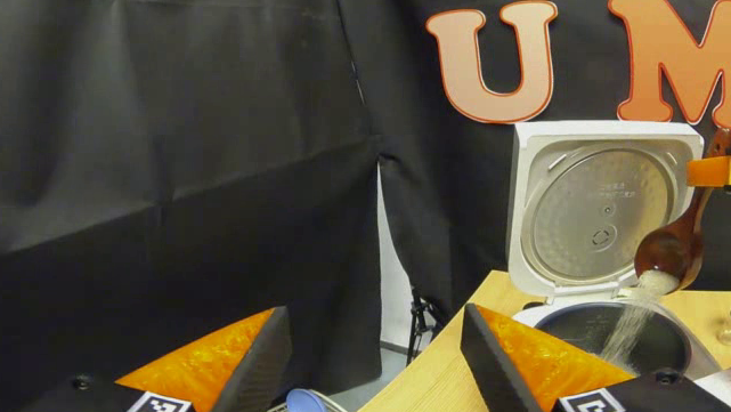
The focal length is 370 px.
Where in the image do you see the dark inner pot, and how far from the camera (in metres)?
(618,332), 0.399 metres

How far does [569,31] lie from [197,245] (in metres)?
0.889

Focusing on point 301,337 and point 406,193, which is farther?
point 406,193

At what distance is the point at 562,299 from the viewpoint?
0.448m

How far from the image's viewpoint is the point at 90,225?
0.407m

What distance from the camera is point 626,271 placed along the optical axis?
404 millimetres

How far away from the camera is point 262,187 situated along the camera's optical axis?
0.712 m

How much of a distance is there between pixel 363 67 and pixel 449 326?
0.828 metres

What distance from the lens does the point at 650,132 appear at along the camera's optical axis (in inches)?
11.65

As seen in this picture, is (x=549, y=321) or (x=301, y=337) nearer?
(x=549, y=321)

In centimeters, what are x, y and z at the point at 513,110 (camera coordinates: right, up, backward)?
(35.9, 25.5, -79.7)

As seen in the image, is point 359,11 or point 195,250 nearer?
point 195,250

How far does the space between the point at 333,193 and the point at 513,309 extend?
54.2cm

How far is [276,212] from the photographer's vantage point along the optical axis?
0.758 m

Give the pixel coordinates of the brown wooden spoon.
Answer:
[668,243]

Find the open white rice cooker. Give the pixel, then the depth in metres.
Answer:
(607, 255), 0.403 metres

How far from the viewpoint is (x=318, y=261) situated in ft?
3.110

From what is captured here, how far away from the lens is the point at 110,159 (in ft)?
1.412

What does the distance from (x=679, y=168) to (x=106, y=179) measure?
75.1 cm

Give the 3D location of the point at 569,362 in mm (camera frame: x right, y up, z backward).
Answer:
(65, -60, -95)
